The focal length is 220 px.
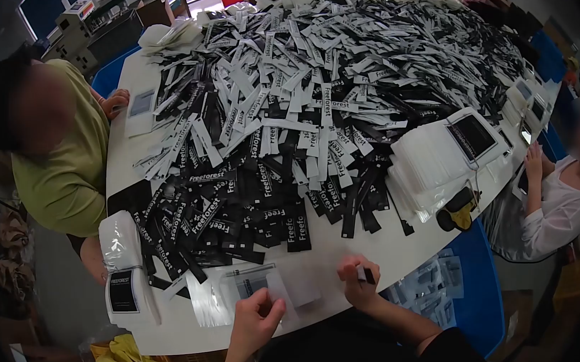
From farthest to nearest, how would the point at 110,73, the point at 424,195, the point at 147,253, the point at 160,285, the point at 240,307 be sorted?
the point at 110,73 > the point at 147,253 > the point at 160,285 > the point at 424,195 > the point at 240,307

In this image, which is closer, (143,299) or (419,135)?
(419,135)

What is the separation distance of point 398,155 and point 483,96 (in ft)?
2.152

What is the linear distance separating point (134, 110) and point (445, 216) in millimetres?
915

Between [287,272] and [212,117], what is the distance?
358 millimetres

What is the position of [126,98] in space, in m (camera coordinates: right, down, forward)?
(-0.568, -0.279, 0.561)

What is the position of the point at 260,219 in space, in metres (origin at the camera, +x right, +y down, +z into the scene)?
(-0.054, 0.071, 0.397)

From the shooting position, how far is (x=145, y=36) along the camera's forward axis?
621 mm

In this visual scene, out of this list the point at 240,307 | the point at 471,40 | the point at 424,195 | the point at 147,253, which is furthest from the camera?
the point at 471,40

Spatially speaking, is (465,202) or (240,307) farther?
(465,202)

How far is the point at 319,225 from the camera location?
0.426 m

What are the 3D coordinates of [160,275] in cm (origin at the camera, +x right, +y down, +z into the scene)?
(-27.6, 20.8, 38.1)

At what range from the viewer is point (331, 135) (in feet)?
1.464

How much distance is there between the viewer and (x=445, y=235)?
0.400 m

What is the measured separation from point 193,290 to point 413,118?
59.5 cm

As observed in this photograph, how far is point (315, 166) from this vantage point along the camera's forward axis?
435 millimetres

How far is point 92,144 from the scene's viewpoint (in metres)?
0.423

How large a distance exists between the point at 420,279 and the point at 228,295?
28.67 inches

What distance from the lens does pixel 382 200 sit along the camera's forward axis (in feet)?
1.393

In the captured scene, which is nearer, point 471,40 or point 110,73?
point 471,40

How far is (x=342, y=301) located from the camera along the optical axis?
0.359 m

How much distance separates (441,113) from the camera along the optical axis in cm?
42.6

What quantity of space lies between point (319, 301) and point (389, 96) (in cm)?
46.8
